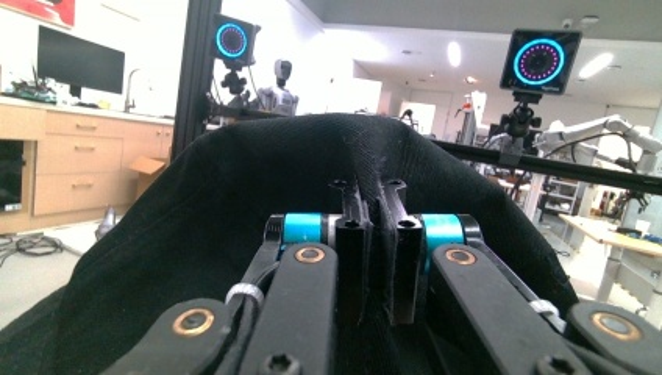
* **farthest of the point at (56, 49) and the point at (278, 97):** The point at (278, 97)
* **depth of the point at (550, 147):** 8.0 ft
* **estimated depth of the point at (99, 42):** 9.1 ft
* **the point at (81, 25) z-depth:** 9.0 ft
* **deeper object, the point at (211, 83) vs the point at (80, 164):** The point at (80, 164)
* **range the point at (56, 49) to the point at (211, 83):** 7.3 ft
